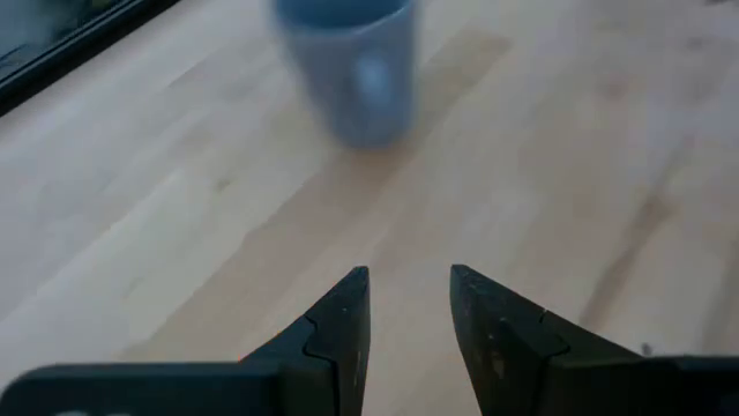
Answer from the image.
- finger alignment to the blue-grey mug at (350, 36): Left 0.022 meters; up 0.075 meters.
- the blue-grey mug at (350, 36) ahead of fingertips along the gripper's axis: 0.111 meters.
